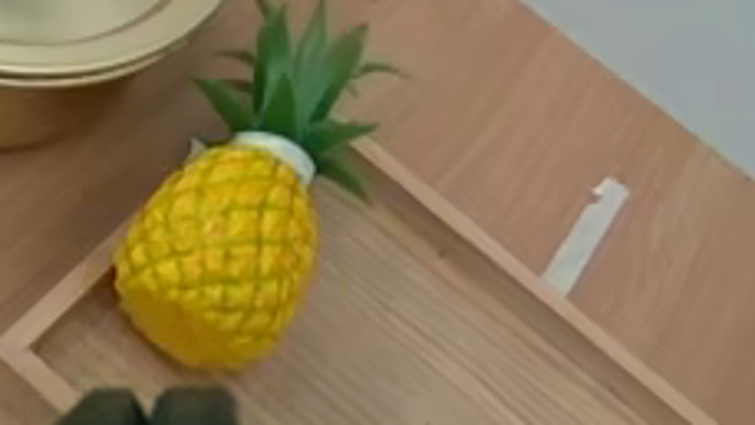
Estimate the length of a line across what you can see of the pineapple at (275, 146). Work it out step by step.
Actual size ~ 12.1 cm
Edges: (175, 356), (330, 32)
Apparent size = sqrt((330 - 175)**2 + (356 - 32)**2) = 359 px
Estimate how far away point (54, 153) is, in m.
0.45
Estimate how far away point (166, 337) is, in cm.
38.8
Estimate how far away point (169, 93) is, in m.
0.48
